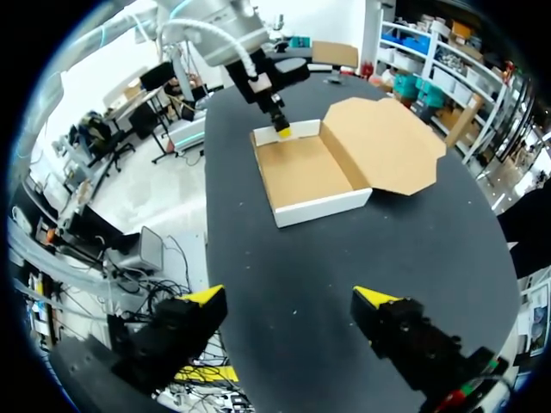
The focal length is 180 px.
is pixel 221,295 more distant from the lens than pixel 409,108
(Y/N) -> N.
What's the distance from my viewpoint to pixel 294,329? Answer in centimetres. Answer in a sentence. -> Measured from the camera, pixel 294,329 is 19.2 centimeters away.
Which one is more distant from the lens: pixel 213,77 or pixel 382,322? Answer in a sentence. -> Of the two, pixel 213,77 and pixel 382,322, the farther is pixel 213,77.
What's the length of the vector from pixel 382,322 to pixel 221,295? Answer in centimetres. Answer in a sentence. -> The distance of pixel 382,322 from pixel 221,295 is about 9.4 centimeters.
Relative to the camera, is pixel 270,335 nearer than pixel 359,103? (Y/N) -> Y.
